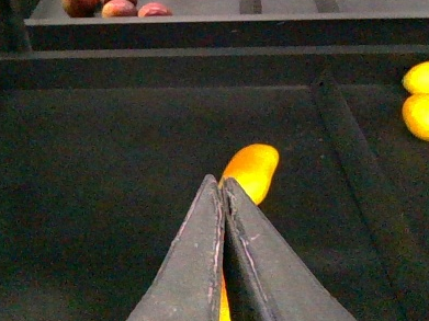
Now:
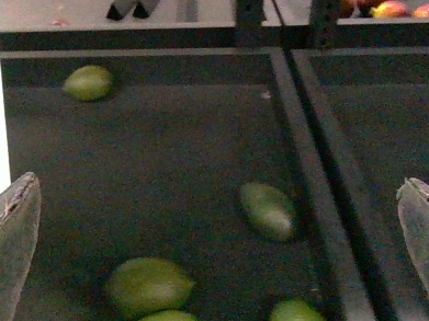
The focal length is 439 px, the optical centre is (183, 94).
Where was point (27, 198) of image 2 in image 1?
on the gripper
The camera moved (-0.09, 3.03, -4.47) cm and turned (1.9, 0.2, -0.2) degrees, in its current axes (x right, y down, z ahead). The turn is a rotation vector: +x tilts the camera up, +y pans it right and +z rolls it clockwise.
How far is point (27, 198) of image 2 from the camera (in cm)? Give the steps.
In image 1: it moves with the camera, so can't triangulate
Depth ≈ 9.1 cm
